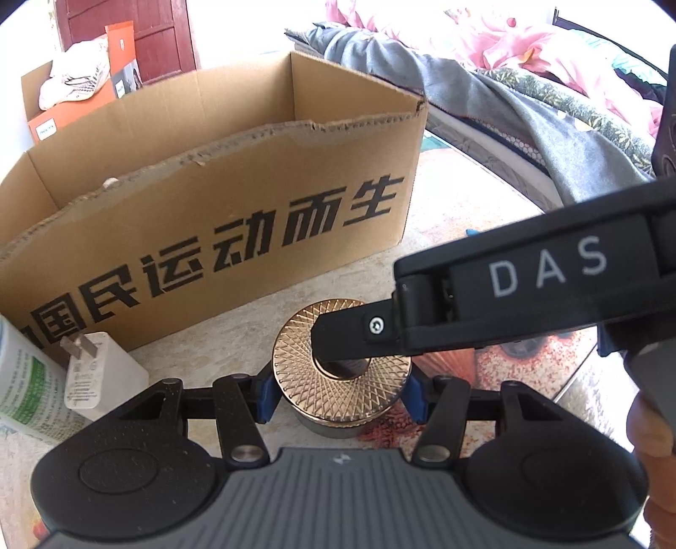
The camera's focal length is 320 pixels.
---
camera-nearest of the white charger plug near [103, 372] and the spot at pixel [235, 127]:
the white charger plug near [103, 372]
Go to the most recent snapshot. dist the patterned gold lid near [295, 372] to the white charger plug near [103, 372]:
0.099 m
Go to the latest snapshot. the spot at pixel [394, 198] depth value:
0.191 m
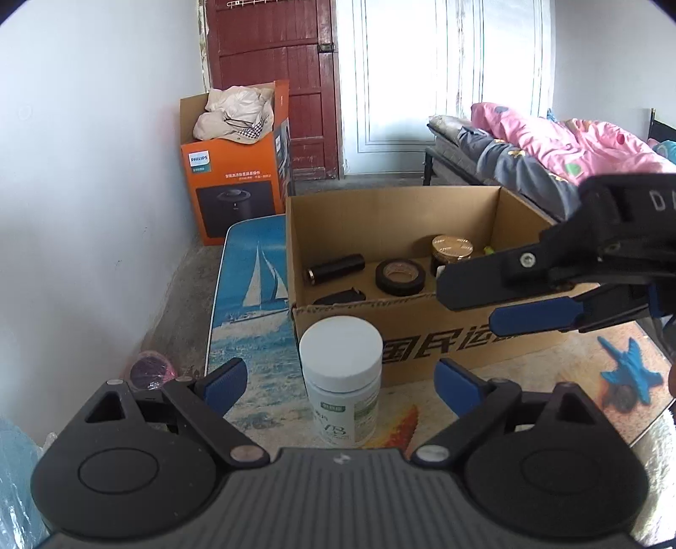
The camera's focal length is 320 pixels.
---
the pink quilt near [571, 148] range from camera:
0.722 m
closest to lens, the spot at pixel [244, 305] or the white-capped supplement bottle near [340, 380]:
the white-capped supplement bottle near [340, 380]
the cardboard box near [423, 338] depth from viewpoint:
0.248 m
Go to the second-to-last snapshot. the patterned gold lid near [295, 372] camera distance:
0.123 m
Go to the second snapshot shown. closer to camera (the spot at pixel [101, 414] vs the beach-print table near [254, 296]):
the spot at pixel [101, 414]
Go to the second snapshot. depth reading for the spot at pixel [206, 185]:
1.286 m
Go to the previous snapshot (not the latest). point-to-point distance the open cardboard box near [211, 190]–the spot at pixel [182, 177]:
0.016 m
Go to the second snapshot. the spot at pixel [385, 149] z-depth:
2.035 m
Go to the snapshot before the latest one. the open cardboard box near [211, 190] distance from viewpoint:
0.127 m
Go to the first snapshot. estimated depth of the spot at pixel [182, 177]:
0.115 m
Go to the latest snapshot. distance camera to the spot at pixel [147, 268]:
1.027 m
